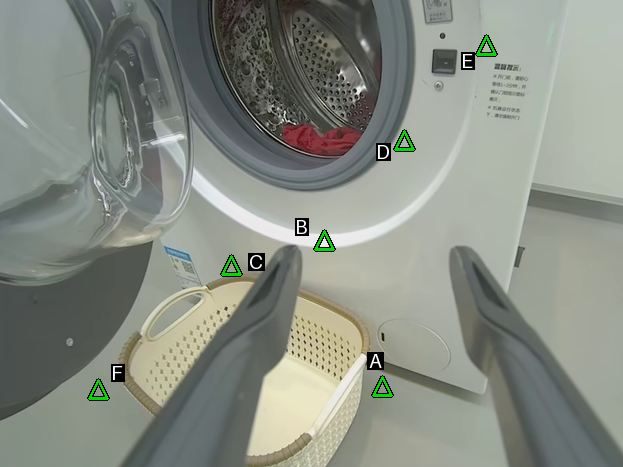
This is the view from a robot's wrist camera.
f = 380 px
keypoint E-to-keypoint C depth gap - 31.7 centimetres
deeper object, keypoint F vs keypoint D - Keypoint F
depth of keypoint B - 48.5 centimetres
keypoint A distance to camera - 54.5 centimetres
